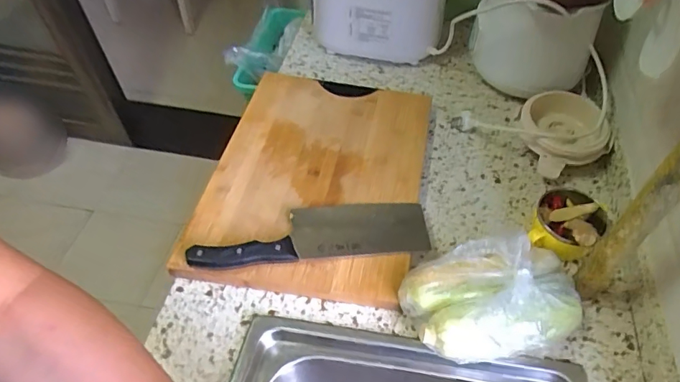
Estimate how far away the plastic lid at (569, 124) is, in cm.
76.5
